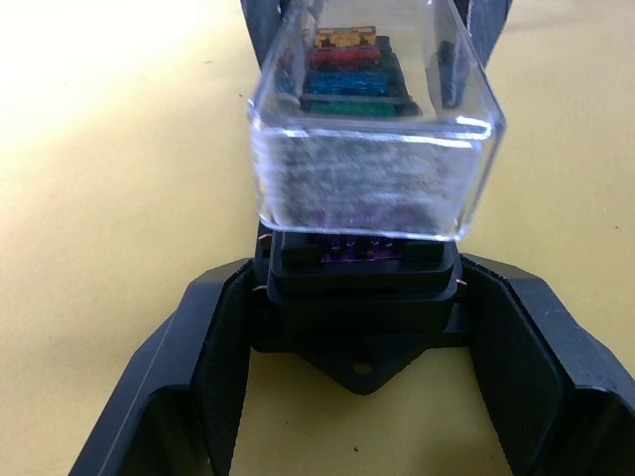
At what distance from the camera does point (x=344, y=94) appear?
0.095 m
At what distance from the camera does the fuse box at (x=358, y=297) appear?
0.078 m
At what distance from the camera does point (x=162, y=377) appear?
0.058 m
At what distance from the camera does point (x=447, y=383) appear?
0.090 m
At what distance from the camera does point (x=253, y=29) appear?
0.105 m
